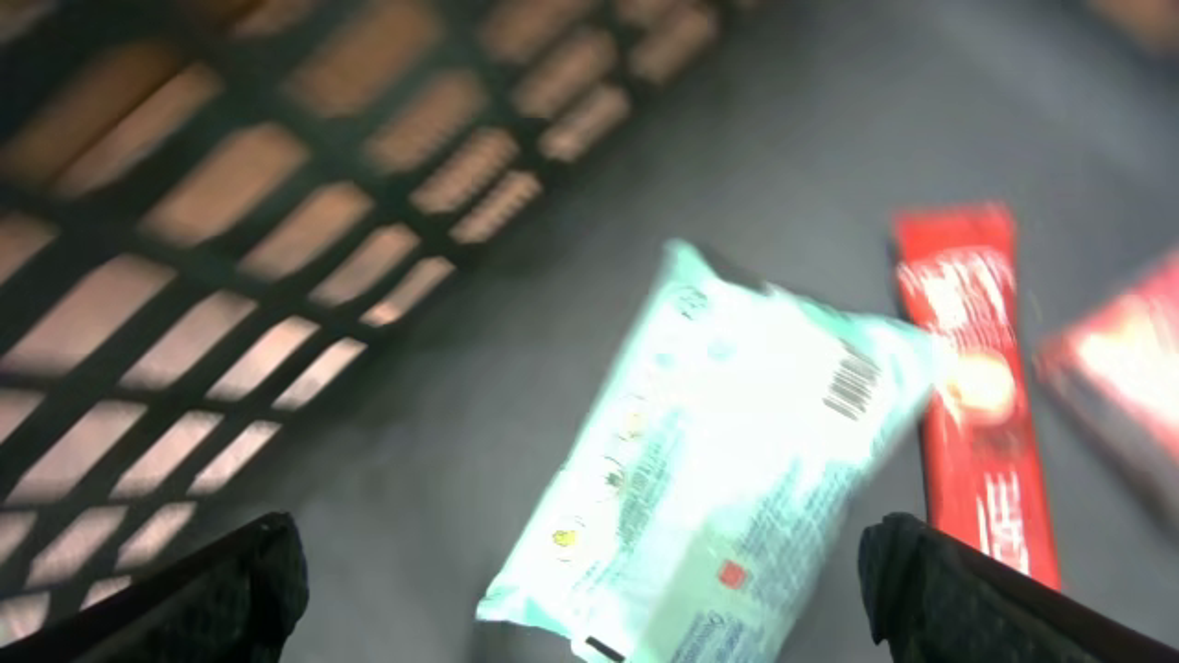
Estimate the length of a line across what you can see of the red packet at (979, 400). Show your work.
Real size ≈ 2.5 cm
Edges: (931, 407), (1026, 395)
Size in the image = √((1026 − 931)² + (407 − 395)²) = 96 px
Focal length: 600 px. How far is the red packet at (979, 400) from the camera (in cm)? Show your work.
Distance from the camera = focal length × real size ÷ size in the image = 600 × 2.5 ÷ 96 = 15.6 cm
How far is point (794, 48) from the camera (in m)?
0.197
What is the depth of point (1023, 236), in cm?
17.8
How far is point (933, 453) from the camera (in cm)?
16.8
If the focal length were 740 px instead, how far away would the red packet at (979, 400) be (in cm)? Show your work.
Distance from the camera = focal length × real size ÷ size in the image = 740 × 2.5 ÷ 96 = 19.3 cm
